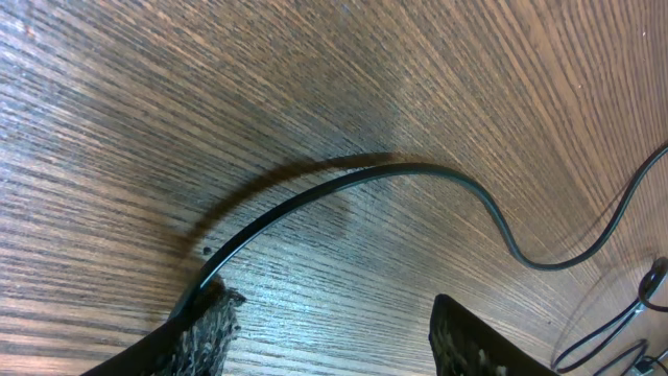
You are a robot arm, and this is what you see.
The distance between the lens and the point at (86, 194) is 0.069m.
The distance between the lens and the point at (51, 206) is 0.067m.
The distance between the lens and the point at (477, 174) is 0.123m.
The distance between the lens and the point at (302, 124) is 0.083m.
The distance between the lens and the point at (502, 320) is 0.196m.
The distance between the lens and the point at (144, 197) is 0.074m.
